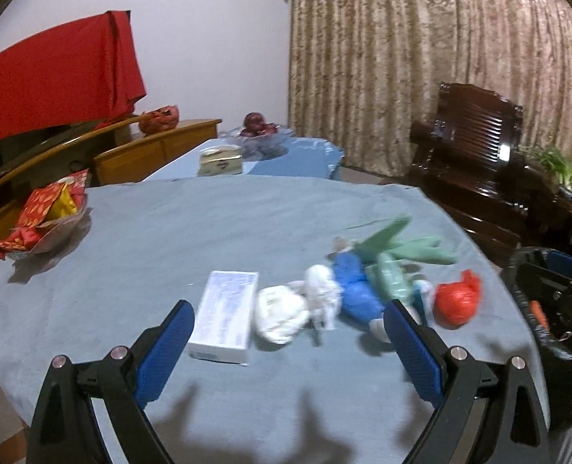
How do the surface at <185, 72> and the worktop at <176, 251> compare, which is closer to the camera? worktop at <176, 251>
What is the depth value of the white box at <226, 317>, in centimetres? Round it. 22
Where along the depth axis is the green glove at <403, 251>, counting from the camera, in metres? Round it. 0.23
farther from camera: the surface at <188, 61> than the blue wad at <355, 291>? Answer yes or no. Yes.
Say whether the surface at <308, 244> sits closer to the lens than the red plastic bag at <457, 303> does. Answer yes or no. No.
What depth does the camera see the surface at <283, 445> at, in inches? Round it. 5
